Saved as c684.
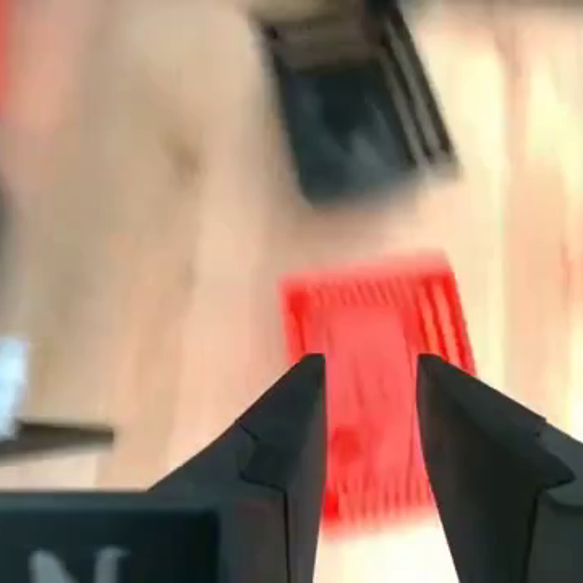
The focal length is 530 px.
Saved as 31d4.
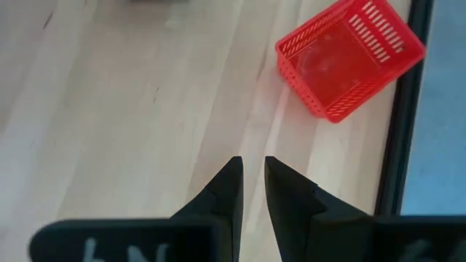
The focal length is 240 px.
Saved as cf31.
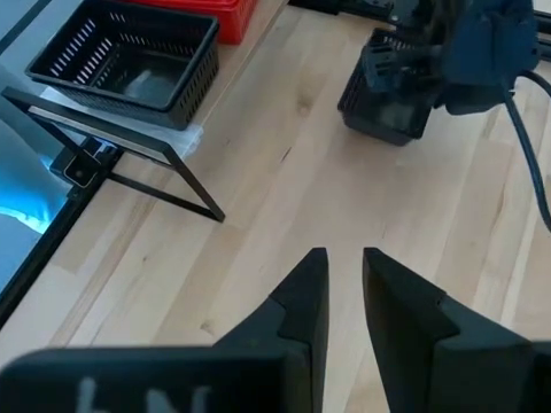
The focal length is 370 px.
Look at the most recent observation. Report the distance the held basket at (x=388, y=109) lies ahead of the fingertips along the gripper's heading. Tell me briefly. The held basket at (x=388, y=109) is 406mm ahead.
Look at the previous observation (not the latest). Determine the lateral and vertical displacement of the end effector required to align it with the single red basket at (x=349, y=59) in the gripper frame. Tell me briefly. 150mm to the right and 32mm up, then it's aligned.
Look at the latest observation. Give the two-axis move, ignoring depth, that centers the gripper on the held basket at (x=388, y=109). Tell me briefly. That's 86mm to the right and 0mm up.
